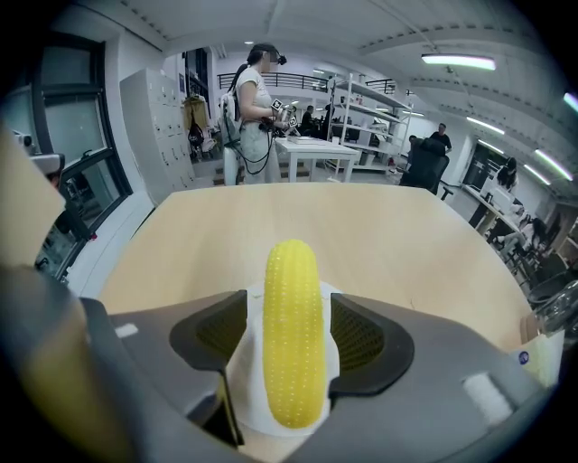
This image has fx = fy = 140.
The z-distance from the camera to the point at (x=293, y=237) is 21.8 cm.
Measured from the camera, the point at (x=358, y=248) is 20.1 cm away.
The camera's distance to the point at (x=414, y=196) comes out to 37.6 cm.
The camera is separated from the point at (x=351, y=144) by 235.9 cm.
